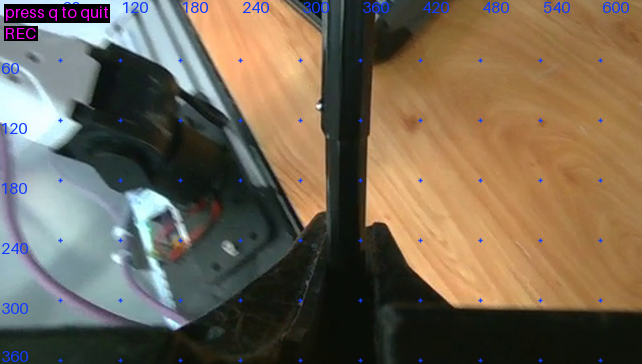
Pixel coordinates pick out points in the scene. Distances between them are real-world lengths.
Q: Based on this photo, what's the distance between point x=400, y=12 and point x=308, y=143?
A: Between point x=400, y=12 and point x=308, y=143, the distance is 13.1 centimetres.
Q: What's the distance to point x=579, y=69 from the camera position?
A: In camera coordinates, point x=579, y=69 has a depth of 36.6 centimetres.
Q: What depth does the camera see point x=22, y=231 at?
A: The distance between the lens and point x=22, y=231 is 62.5 centimetres.
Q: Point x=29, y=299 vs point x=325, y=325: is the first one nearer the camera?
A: No
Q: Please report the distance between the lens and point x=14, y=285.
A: Looking through the camera, point x=14, y=285 is about 60.1 centimetres away.
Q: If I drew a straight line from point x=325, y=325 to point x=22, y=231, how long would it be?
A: As the crow flies, point x=325, y=325 to point x=22, y=231 is 62.1 centimetres.
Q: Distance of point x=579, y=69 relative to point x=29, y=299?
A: In the real scene, point x=29, y=299 and point x=579, y=69 are separated by 54.7 centimetres, point to point.
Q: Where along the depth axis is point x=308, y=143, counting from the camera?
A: The camera is separated from point x=308, y=143 by 47.0 centimetres.
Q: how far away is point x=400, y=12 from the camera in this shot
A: The range from the camera to point x=400, y=12 is 41.9 centimetres.
